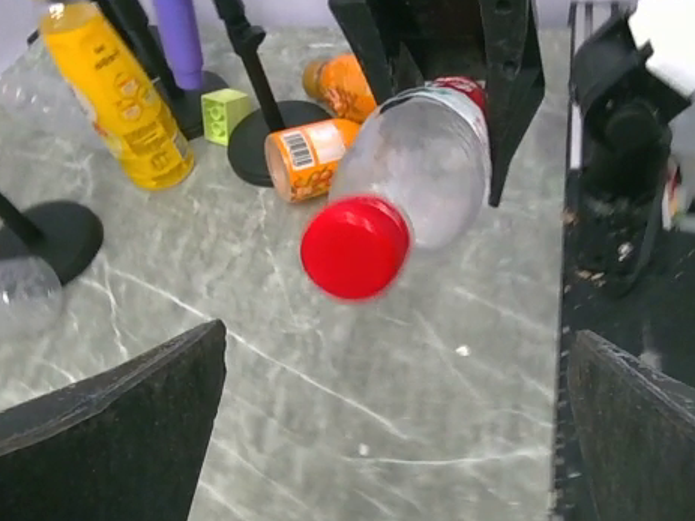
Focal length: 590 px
Q1. Camera distance of the green cube at (227, 107)?
A: 0.604 m B: 0.230 m C: 0.373 m
A1. A

Q2. How wide is the red cap at (356, 239) from the gripper's point of view?
A: 0.034 m B: 0.021 m
A2. A

Q3. How wide is the green cube at (227, 107) where the fingers would close on it?
A: 0.044 m B: 0.064 m C: 0.021 m D: 0.030 m
A3. A

Q4. Which is farther away in this picture, the red cap at (356, 239) or the yellow bottle at (132, 119)?
A: the yellow bottle B: the red cap
A4. A

Q5. Determine the distance from the red cap at (356, 239) to the green cube at (227, 107).
A: 0.932 m B: 0.492 m
A5. B

